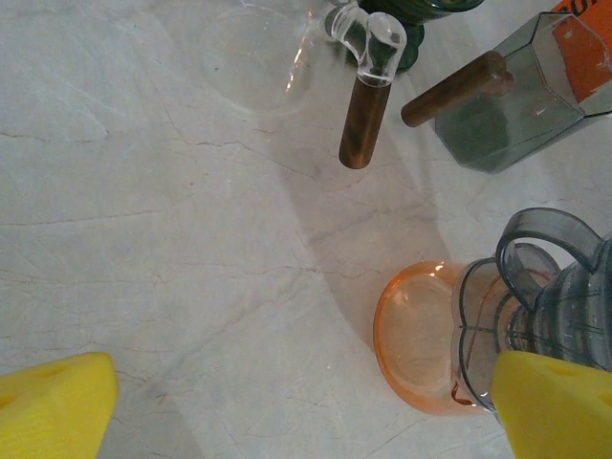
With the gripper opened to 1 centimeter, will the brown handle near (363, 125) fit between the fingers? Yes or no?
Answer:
No
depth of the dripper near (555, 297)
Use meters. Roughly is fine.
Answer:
I'd estimate 0.14 meters.
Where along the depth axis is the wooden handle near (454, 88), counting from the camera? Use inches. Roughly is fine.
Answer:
10 inches or so.
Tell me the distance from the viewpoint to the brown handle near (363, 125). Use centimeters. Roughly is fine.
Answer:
It's about 22 centimeters away.
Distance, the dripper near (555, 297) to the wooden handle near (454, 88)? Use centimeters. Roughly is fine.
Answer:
~16 centimeters
